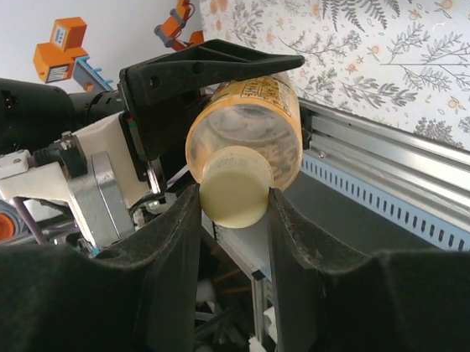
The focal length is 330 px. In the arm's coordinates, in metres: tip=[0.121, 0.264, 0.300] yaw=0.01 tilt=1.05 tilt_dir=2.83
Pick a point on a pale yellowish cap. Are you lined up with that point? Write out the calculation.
Pale yellowish cap: pixel (235, 190)
Going straight down, the gripper lands at: (235, 191)
Gap right in the picture: about 0.003 m
Gap up in the picture: about 0.004 m
Picture right, in the arm's axes = (cos(yaw), sin(yaw)) = (cos(0.01), sin(0.01)) = (1.000, 0.010)
Picture up, in the arm's axes = (-sin(yaw), cos(yaw)) = (-0.010, 1.000)
Move = gap right * picture right + gap up * picture up = 0.003 * (1.000, 0.010) + 0.004 * (-0.010, 1.000) = (0.003, 0.004) m
Target = tip + move = (0.121, 0.264) + (0.003, 0.004) = (0.124, 0.268) m
Distance to move = sqrt(0.003^2 + 0.004^2) = 0.005 m
Lined up (within 0.02 m)? 0.005 < 0.02, so yes
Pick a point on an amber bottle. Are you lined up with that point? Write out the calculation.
Amber bottle: pixel (246, 126)
Going straight down, the gripper lands at: (235, 191)
Gap right in the picture: about -0.032 m, after correcting for the viewing angle (in raw pixels, the point is right of the landing spot)
Gap up in the picture: about 0.011 m
Picture right, in the arm's axes = (cos(yaw), sin(yaw)) = (cos(0.01), sin(0.01)) = (1.000, 0.010)
Picture up, in the arm's axes = (-sin(yaw), cos(yaw)) = (-0.010, 1.000)
Move = gap right * picture right + gap up * picture up = -0.032 * (1.000, 0.010) + 0.011 * (-0.010, 1.000) = (-0.032, 0.011) m
Target = tip + move = (0.121, 0.264) + (-0.032, 0.011) = (0.089, 0.275) m
Distance to move = sqrt((-0.032)^2 + 0.011^2) = 0.034 m
Lined up (within 0.02 m)? 0.034 >= 0.02, so no
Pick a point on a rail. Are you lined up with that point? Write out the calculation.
Rail: pixel (405, 159)
Going straight down, the gripper lands at: (235, 191)
Gap right in the picture: about -0.077 m, after correcting for the viewing angle (in raw pixels, the point is right of the landing spot)
Gap up in the picture: about -0.133 m, after correcting for the viewing angle (in raw pixels, the point is above the landing spot)
Picture right, in the arm's axes = (cos(yaw), sin(yaw)) = (cos(0.01), sin(0.01)) = (1.000, 0.010)
Picture up, in the arm's axes = (-sin(yaw), cos(yaw)) = (-0.010, 1.000)
Move = gap right * picture right + gap up * picture up = -0.077 * (1.000, 0.010) + (-0.133) * (-0.010, 1.000) = (-0.076, -0.134) m
Target = tip + move = (0.121, 0.264) + (-0.076, -0.134) = (0.045, 0.130) m
Distance to move = sqrt((-0.076)^2 + (-0.134)^2) = 0.154 m
Lined up (within 0.02 m)? 0.154 >= 0.02, so no
